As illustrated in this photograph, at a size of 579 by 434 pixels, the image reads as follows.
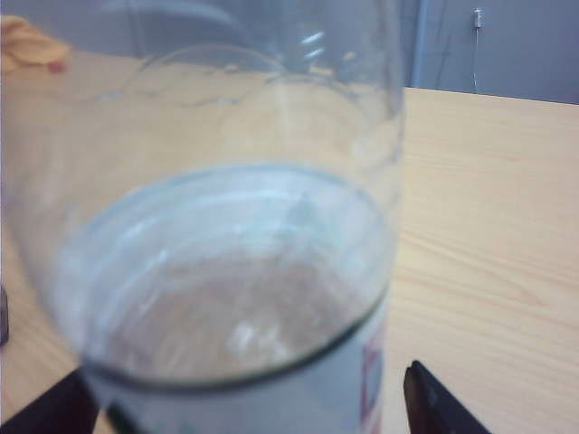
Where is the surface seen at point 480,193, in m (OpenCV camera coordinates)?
(0.152, -0.018, 0.337)

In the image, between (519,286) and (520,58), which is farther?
(520,58)

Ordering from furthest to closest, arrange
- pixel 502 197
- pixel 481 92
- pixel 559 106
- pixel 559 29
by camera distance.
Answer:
pixel 481 92
pixel 559 29
pixel 559 106
pixel 502 197

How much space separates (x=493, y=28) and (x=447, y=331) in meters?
1.63

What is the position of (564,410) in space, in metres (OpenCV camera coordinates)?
(0.119, 0.086, 0.181)

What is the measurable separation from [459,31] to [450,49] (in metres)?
0.07

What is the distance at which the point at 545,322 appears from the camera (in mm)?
223

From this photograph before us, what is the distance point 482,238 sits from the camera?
0.943 feet

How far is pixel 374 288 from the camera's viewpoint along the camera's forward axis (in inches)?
9.95

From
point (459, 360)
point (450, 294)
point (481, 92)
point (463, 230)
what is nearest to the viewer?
point (459, 360)

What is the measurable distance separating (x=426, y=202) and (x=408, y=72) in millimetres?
1586

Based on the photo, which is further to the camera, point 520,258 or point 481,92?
point 481,92

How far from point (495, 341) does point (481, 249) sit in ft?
0.26

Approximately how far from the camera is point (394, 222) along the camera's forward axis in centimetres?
31.0

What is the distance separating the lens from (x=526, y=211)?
313 mm

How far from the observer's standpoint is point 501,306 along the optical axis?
0.769ft

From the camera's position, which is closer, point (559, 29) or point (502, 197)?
point (502, 197)

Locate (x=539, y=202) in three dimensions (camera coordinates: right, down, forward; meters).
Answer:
(0.190, -0.011, 0.322)

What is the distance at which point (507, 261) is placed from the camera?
0.27 m

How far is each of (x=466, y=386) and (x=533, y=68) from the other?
1.66 meters

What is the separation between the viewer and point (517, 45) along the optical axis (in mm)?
1502

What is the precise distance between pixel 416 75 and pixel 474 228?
1611mm

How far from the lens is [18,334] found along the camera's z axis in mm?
236
